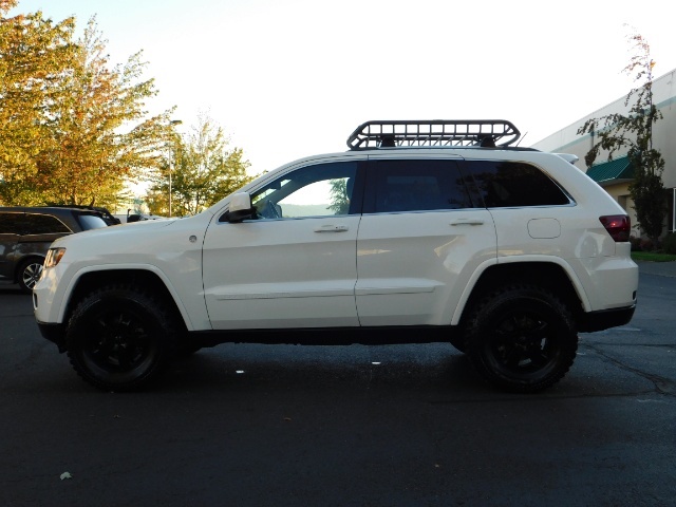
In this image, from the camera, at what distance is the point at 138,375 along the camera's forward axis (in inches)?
230

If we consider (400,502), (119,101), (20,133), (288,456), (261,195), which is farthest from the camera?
(119,101)

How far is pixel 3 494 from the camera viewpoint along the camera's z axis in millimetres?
3688

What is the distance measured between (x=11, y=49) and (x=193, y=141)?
31453mm

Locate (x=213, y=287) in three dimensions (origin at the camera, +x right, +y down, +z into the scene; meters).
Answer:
(-1.00, 0.28, 5.78)

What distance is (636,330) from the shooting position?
363 inches

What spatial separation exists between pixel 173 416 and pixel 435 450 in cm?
196

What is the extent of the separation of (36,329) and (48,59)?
50.4 feet

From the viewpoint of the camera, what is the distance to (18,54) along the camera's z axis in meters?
22.0

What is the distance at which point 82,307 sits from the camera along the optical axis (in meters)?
5.83

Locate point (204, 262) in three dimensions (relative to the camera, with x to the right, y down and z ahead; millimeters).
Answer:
(-1073, 72, 5781)

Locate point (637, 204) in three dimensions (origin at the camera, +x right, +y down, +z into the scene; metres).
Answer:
(12.90, -2.12, 31.02)

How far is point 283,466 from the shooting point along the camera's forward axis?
4.10 meters

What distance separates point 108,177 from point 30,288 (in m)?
16.7

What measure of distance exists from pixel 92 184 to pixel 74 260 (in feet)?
83.7

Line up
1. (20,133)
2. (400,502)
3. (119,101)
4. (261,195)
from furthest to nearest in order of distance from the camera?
1. (119,101)
2. (20,133)
3. (261,195)
4. (400,502)

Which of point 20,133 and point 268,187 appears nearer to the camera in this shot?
point 268,187

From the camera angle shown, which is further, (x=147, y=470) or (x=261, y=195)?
(x=261, y=195)

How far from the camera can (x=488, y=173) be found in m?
5.93

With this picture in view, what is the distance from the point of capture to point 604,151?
40.6 m

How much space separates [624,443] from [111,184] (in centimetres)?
3086

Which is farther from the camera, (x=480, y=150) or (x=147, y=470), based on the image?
(x=480, y=150)

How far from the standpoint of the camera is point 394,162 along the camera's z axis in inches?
236
